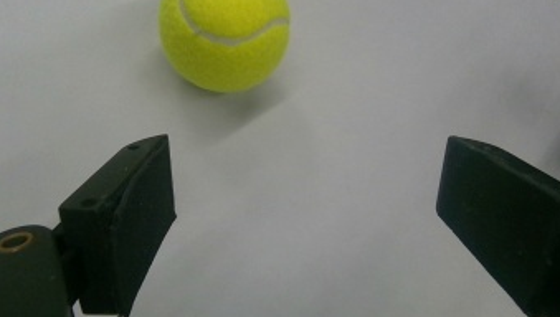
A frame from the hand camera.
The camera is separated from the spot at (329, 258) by 7.3 inches.
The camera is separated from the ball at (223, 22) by 6.0 inches.
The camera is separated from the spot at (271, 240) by 7.1 inches.
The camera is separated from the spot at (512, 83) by 11.6 inches.
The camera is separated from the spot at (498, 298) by 8.1 inches.
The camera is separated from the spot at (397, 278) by 7.6 inches.
